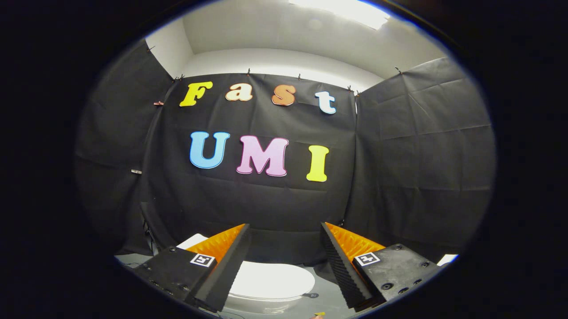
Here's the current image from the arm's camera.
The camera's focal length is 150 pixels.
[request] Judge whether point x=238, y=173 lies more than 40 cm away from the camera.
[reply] yes
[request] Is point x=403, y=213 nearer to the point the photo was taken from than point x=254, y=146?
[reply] yes
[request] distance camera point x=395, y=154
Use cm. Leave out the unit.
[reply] 81
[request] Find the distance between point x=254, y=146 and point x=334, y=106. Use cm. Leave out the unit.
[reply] 86
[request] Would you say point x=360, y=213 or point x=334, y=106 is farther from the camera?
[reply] point x=334, y=106
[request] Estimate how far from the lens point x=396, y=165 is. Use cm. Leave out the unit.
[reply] 79
